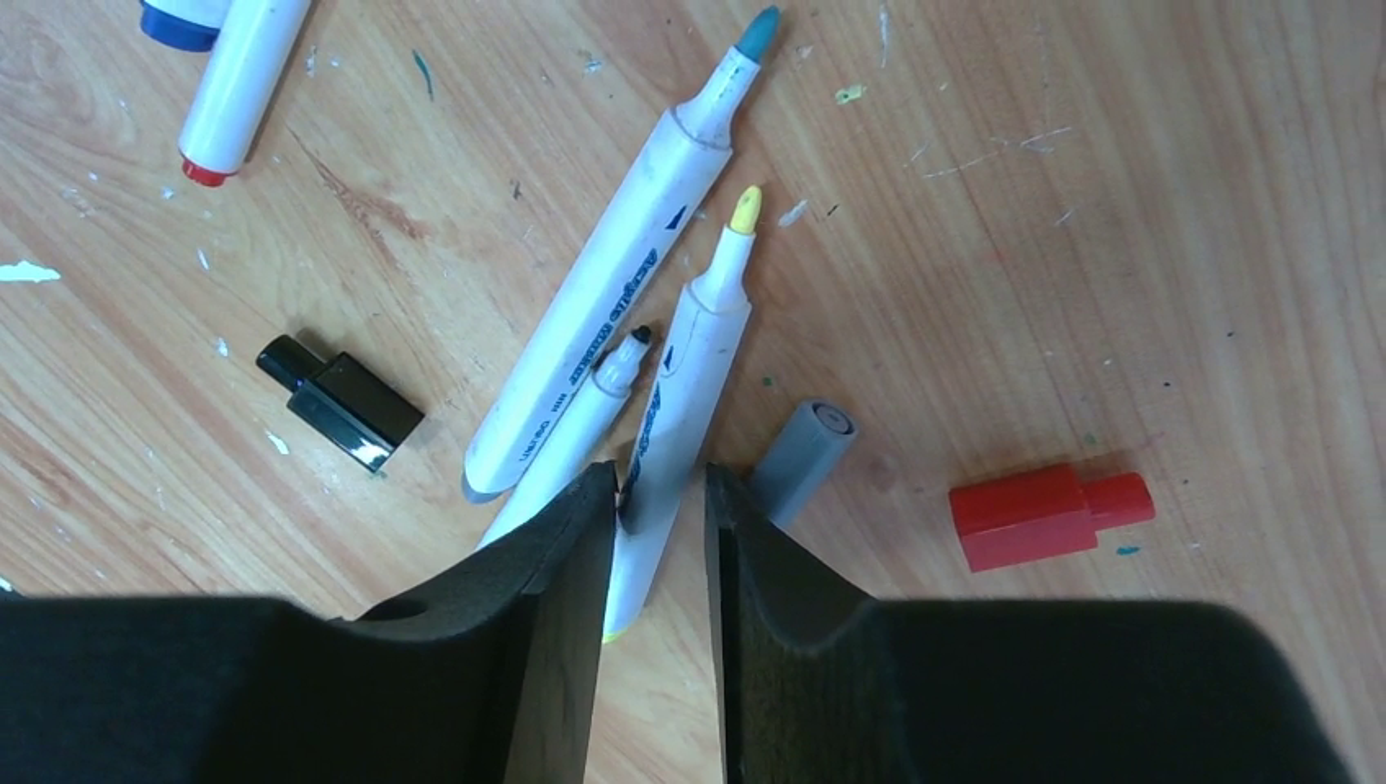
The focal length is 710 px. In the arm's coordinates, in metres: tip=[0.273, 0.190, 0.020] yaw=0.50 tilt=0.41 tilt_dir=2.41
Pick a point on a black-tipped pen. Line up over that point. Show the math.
Black-tipped pen: at (597, 394)
Going straight down, the gripper lands at: (658, 479)
Gap right in the picture ~ -0.011 m
Gap up in the picture ~ 0.021 m
Picture right, in the arm's axes = (cos(yaw), sin(yaw)) = (cos(0.50), sin(0.50)) = (0.878, 0.479)
Picture up, in the arm's axes = (-sin(yaw), cos(yaw)) = (-0.479, 0.878)
Move = gap right * picture right + gap up * picture up = -0.011 * (0.878, 0.479) + 0.021 * (-0.479, 0.878) = (-0.020, 0.013) m
Goal = tip + move = (0.273, 0.190) + (-0.020, 0.013) = (0.253, 0.203) m
Distance to move = sqrt((-0.020)**2 + 0.013**2) = 0.024 m
Lined up before the move (within 0.02 m)? 0.024 >= 0.02, so no
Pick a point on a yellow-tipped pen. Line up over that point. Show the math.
Yellow-tipped pen: at (693, 350)
Going straight down, the gripper lands at: (658, 479)
Gap right in the picture ~ 0.008 m
Gap up in the picture ~ 0.033 m
Picture right, in the arm's axes = (cos(yaw), sin(yaw)) = (cos(0.50), sin(0.50)) = (0.878, 0.479)
Picture up, in the arm's axes = (-sin(yaw), cos(yaw)) = (-0.479, 0.878)
Move = gap right * picture right + gap up * picture up = 0.008 * (0.878, 0.479) + 0.033 * (-0.479, 0.878) = (-0.009, 0.033) m
Goal = tip + move = (0.273, 0.190) + (-0.009, 0.033) = (0.264, 0.223) m
Distance to move = sqrt((-0.009)**2 + 0.033**2) = 0.034 m
Lined up before the move (within 0.02 m)? 0.034 >= 0.02, so no
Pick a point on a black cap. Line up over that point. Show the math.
Black cap: at (342, 400)
Going straight down, the gripper lands at: (658, 479)
Gap right in the picture ~ -0.065 m
Gap up in the picture ~ 0.017 m
Picture right, in the arm's axes = (cos(yaw), sin(yaw)) = (cos(0.50), sin(0.50)) = (0.878, 0.479)
Picture up, in the arm's axes = (-sin(yaw), cos(yaw)) = (-0.479, 0.878)
Move = gap right * picture right + gap up * picture up = -0.065 * (0.878, 0.479) + 0.017 * (-0.479, 0.878) = (-0.065, -0.016) m
Goal = tip + move = (0.273, 0.190) + (-0.065, -0.016) = (0.208, 0.174) m
Distance to move = sqrt((-0.065)**2 + (-0.016)**2) = 0.067 m
Lined up before the move (within 0.02 m)? 0.067 >= 0.02, so no
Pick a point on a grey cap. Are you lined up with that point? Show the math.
Grey cap: at (801, 463)
Going straight down, the gripper lands at: (658, 479)
Gap right in the picture ~ 0.029 m
Gap up in the picture ~ 0.011 m
Picture right, in the arm's axes = (cos(yaw), sin(yaw)) = (cos(0.50), sin(0.50)) = (0.878, 0.479)
Picture up, in the arm's axes = (-sin(yaw), cos(yaw)) = (-0.479, 0.878)
Move = gap right * picture right + gap up * picture up = 0.029 * (0.878, 0.479) + 0.011 * (-0.479, 0.878) = (0.020, 0.024) m
Goal = tip + move = (0.273, 0.190) + (0.020, 0.024) = (0.293, 0.214) m
Distance to move = sqrt(0.020**2 + 0.024**2) = 0.031 m
Lined up (within 0.02 m)? 0.031 >= 0.02, so no
